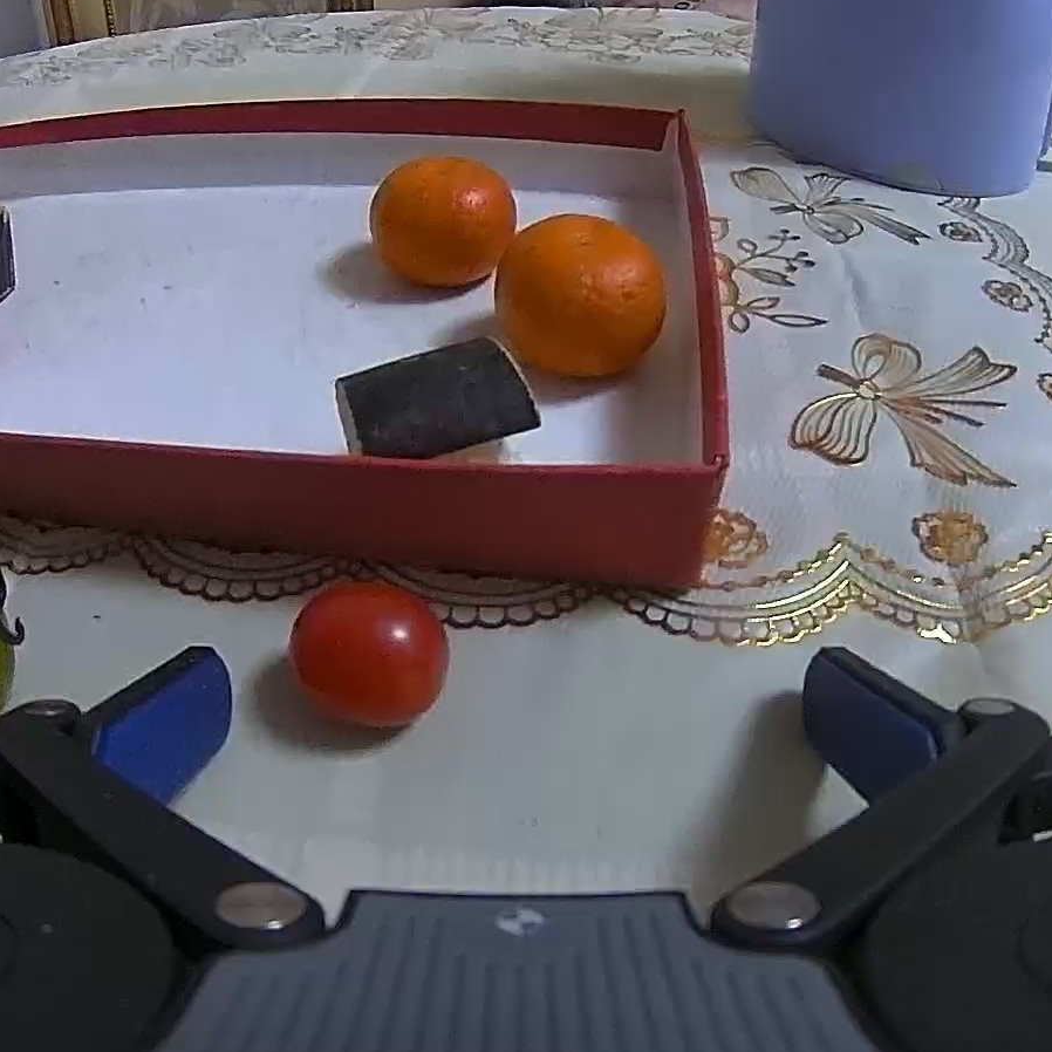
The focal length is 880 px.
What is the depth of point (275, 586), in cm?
17.3
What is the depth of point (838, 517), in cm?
18.6
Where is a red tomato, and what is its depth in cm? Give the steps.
Pixel: (368, 649)
Endpoints: (292, 634), (446, 672)
Size in the image = √((446 - 292)² + (672 - 634)²) = 159 px
Real size ≈ 2.7 cm
Depth = focal length × real size / size in the image = 880 × 2.7 / 159 = 14.9 cm
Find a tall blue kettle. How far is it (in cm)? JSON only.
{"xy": [922, 35], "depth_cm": 30.0}
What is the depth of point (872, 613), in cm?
16.5
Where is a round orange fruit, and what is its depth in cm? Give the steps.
Pixel: (576, 284)
Endpoints: (494, 295), (664, 295)
Size in the image = 664 - 494 = 170 px
Real size ≈ 4.2 cm
Depth = focal length × real size / size in the image = 880 × 4.2 / 170 = 21.7 cm
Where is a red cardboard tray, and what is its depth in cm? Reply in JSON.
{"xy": [199, 279], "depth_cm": 26.7}
